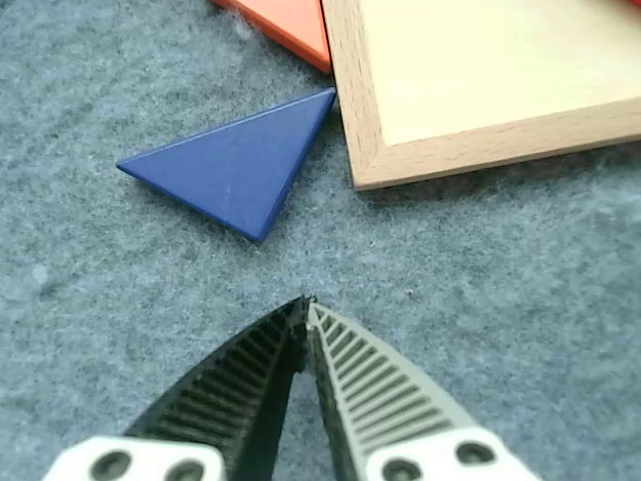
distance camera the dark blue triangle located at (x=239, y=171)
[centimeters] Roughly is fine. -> 13 centimeters
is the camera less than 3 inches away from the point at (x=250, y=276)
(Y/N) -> N
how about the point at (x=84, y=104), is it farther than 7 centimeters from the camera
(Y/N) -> Y
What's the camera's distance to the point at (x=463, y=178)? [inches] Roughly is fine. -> 5 inches
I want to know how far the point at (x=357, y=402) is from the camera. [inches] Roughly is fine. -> 3 inches
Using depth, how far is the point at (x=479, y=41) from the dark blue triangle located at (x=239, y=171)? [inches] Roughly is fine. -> 3 inches
